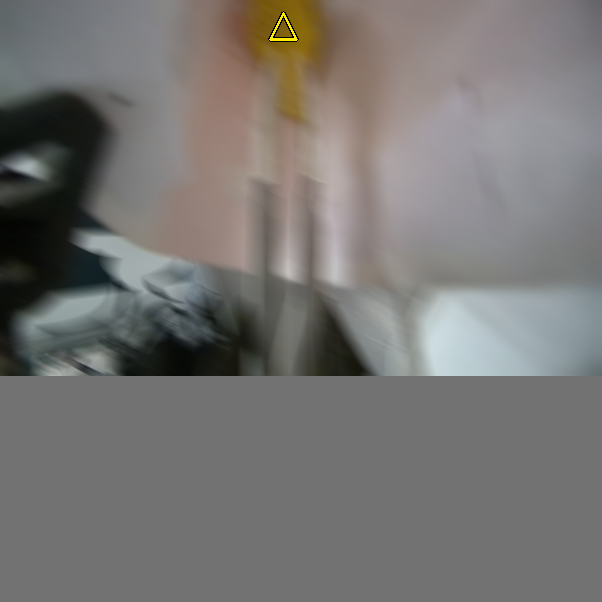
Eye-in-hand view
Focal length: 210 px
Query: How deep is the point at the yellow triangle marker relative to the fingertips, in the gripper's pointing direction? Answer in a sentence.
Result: Along where the gripper points, the separation between its tips and the point at the yellow triangle marker is 13.8 centimetres.
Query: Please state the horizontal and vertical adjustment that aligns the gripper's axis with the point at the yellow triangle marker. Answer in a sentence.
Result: In the wrist camera view, aligning the jaws with the point at the yellow triangle marker takes a move of 0.1 centimetres to the left and 12.0 centimetres up.
